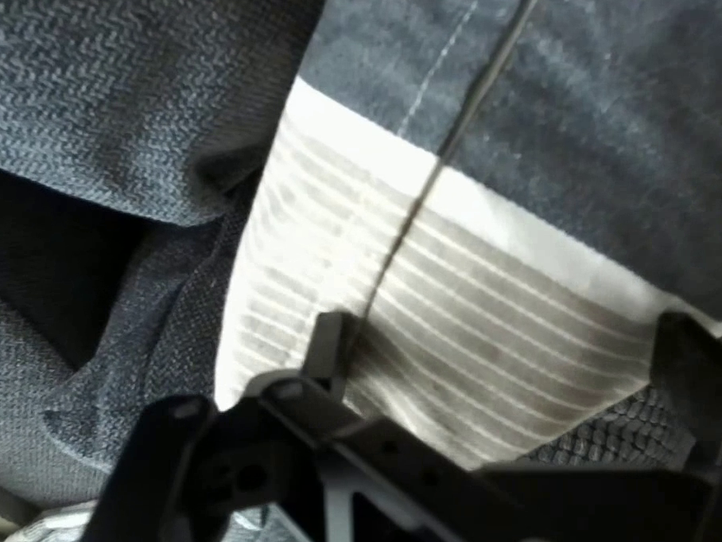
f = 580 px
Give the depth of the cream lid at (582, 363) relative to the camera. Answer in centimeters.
Not found
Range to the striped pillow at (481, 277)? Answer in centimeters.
14.8 centimetres
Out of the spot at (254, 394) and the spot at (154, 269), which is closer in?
The spot at (254, 394)
